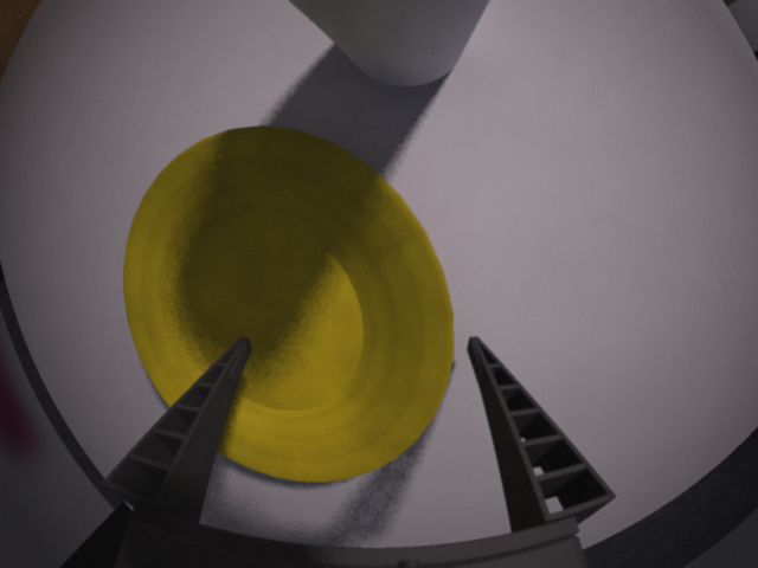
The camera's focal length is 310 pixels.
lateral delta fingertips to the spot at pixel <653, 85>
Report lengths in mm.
About 167mm right, I think.
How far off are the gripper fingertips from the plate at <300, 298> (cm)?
Approximately 4.0cm.
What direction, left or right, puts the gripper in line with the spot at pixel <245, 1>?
For the spot at pixel <245, 1>, it's left.
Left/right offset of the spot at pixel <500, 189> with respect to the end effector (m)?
0.068m right, approximately.
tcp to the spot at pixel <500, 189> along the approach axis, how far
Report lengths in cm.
Something like 2.9cm.
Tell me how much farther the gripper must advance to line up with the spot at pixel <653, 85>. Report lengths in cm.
I'd say 3.5cm.
